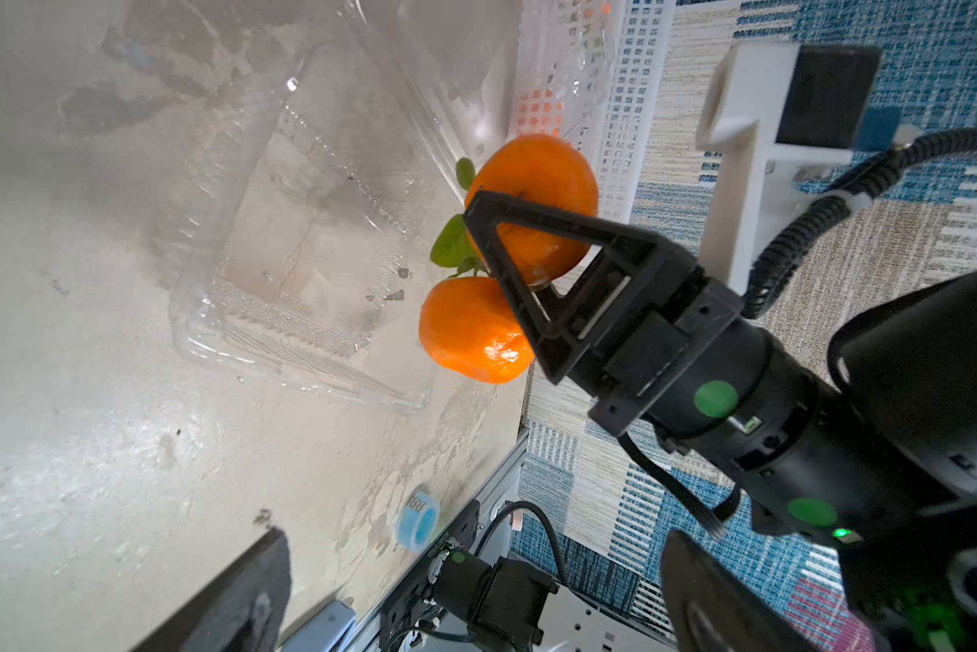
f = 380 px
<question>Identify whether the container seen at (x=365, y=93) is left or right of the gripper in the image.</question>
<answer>Left, as far as I can tell.</answer>
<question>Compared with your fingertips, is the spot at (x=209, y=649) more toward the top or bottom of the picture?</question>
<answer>The spot at (x=209, y=649) is closer to the bottom edge than the fingertips.</answer>
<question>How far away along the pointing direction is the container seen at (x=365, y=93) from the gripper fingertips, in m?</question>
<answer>Close to 0.197 metres.</answer>
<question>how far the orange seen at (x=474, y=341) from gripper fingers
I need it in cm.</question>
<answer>Approximately 10.3 centimetres.</answer>
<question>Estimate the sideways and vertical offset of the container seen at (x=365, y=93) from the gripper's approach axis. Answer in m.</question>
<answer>Go 0.066 metres to the left and 0.104 metres up.</answer>
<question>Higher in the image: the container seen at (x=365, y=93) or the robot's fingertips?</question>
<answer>The container seen at (x=365, y=93) is higher in the image.</answer>
